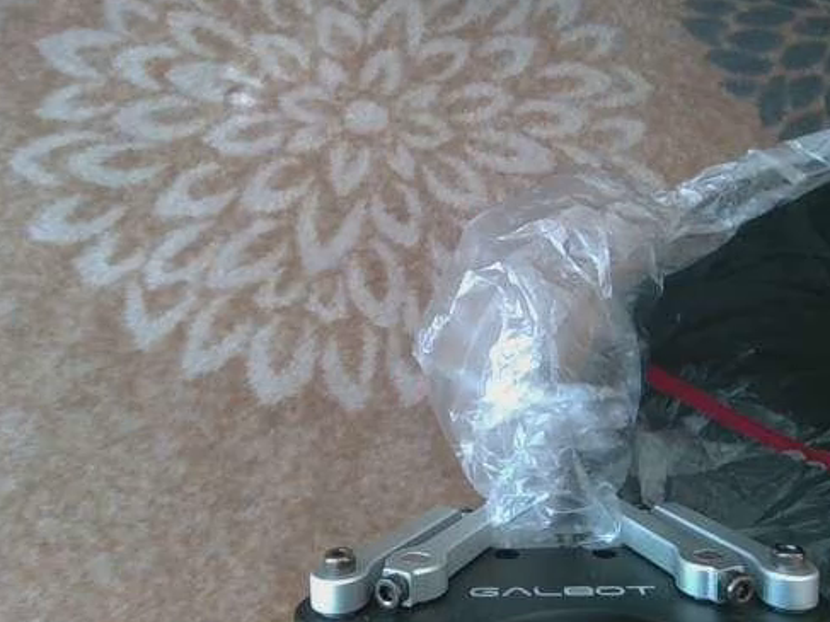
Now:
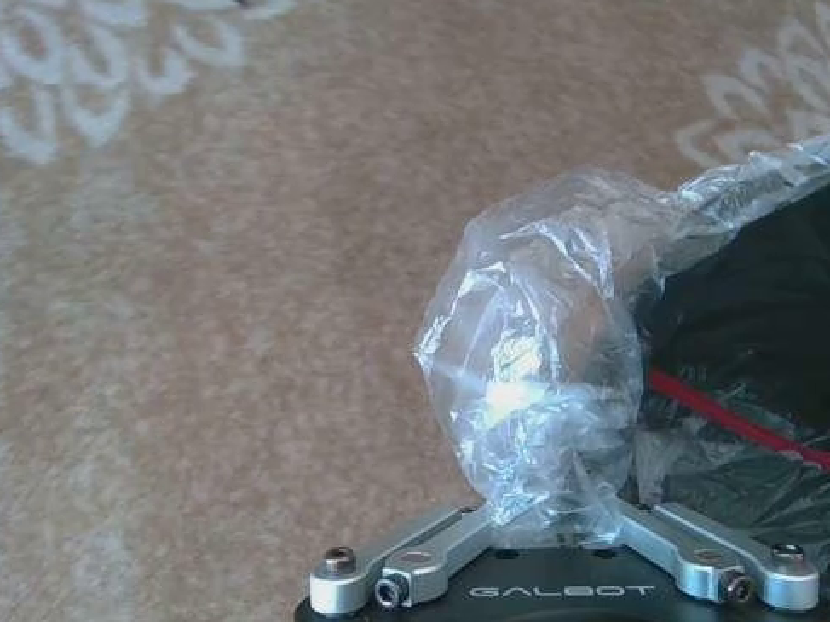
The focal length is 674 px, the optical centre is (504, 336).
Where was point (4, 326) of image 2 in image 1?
[268, 584]
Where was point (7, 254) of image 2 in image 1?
[293, 503]
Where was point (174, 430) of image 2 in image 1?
out of view
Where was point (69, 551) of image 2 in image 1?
out of view
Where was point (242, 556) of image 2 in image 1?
out of view
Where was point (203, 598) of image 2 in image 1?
out of view
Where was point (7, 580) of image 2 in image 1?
out of view
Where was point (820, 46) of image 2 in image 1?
out of view
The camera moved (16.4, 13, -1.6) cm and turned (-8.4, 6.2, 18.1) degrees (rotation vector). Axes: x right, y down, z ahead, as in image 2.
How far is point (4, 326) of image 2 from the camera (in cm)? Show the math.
Match in image 1: (268, 584)
Lens distortion: small
With the camera's turn undone = (268, 584) rotated by (8.4, -6.2, -18.1) degrees = (272, 556)
Parallax in x = 272 − 4 = 268 px
Pixels from centre = 272 − 504 = -232 px
Depth = (focal length × move right − pixels from centre × move ahead) / parallax = (674 × 16.4 − (-232) × (-1.6)) / 268 = (11053.6 − 371.2) / 268 = 10682.4 / 268 = 39.9 cm
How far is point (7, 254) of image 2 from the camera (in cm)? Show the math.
Match in image 1: (293, 503)
Lens distortion: small
With the camera's turn undone = (293, 503) rotated by (8.4, -6.2, -18.1) degrees = (268, 475)
Parallax in x = 268 − 7 = 261 px
Pixels from centre = 268 − 504 = -236 px
Depth = (focal length × move right − pixels from centre × move ahead) / parallax = (674 × 16.4 − (-236) × (-1.6)) / 261 = (11053.6 − 377.6) / 261 = 10676 / 261 = 40.9 cm
